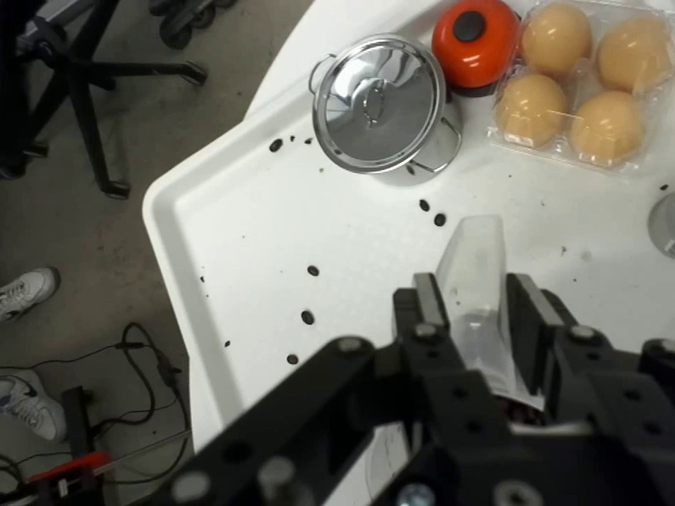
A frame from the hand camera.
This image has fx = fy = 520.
From where the picture was taken, the orange pot at (475, 45) is about 35 centimetres away.
A string stretched from the orange pot at (475, 45) to pixel (307, 26) would measure 17 centimetres.
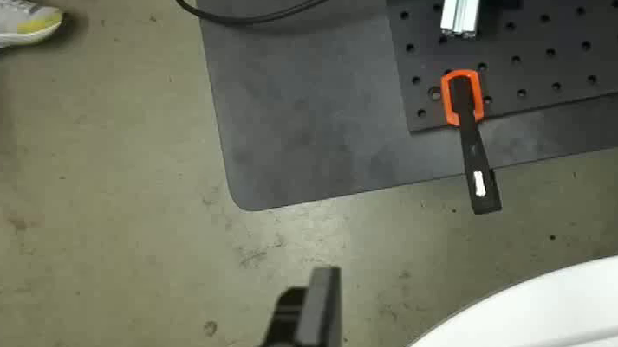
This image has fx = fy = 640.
From where the picture was taken, pixel (315, 11) is about 55 centimetres away.
A string stretched from the floor at (98, 272) to pixel (404, 331) would measure 81 centimetres.
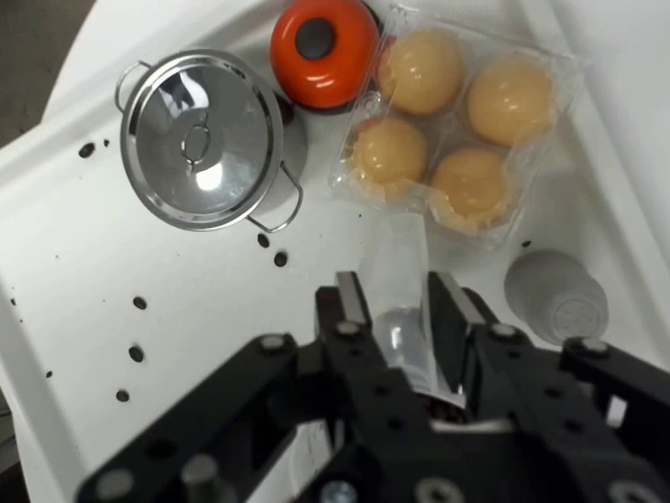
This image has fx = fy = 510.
From where the picture was taken, the grey shaker at (556, 297) is about 25 centimetres away.
A string stretched from the grey shaker at (556, 297) to the egg carton at (443, 133) would measure 10 centimetres.
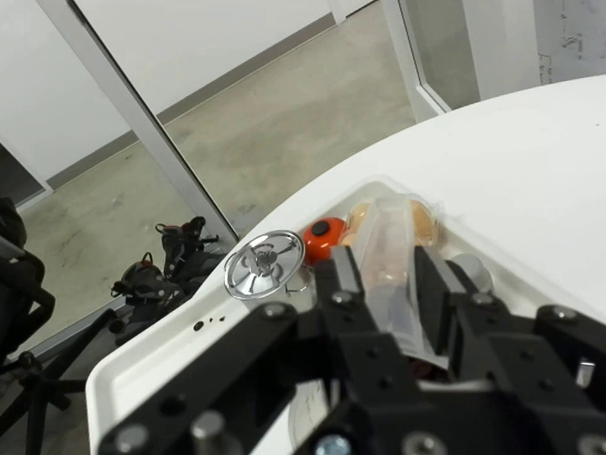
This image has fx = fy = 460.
From where the picture was taken, pixel (571, 396) is about 9 centimetres away.
A string stretched from pixel (367, 394) to pixel (377, 169) would measure 56 centimetres.
